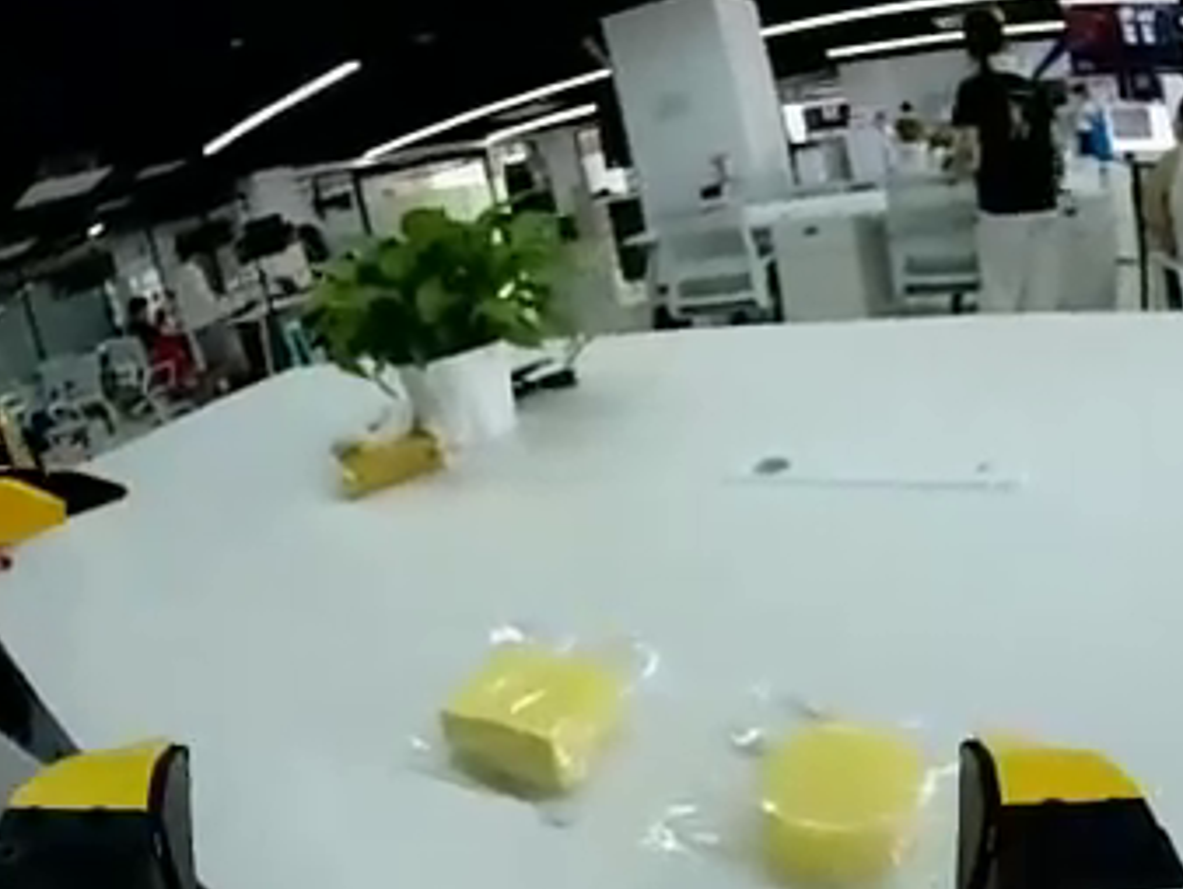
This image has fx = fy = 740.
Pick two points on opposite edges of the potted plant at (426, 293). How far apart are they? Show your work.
Physical size: about 26.3 cm
Endpoints: (352, 254), (526, 345)
Apparent size = sqrt((526 - 352)^2 + (345 - 254)^2) = 196 px
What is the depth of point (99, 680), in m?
0.57
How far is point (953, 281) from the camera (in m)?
3.01
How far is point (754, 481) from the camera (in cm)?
70.4
